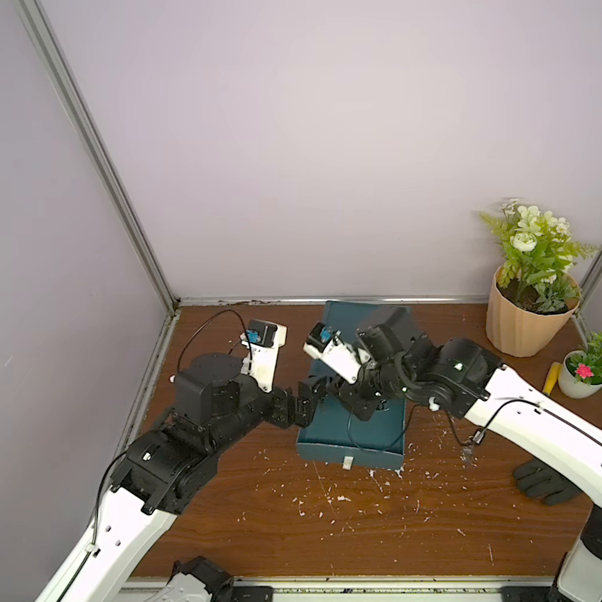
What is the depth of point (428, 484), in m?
0.90
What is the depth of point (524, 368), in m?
1.09
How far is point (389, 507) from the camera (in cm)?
86.8
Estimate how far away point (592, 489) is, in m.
0.45
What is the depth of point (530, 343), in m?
1.04
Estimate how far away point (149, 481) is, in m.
0.44
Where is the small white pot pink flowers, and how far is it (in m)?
(581, 376), 0.932 m
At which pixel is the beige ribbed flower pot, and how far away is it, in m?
(514, 331), 1.016 m
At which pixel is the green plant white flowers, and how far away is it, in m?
(540, 248), 0.914 m
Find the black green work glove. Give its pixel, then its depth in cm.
(534, 473), 89.4 cm
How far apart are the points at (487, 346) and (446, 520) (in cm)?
47.3
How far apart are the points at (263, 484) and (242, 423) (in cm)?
42.0
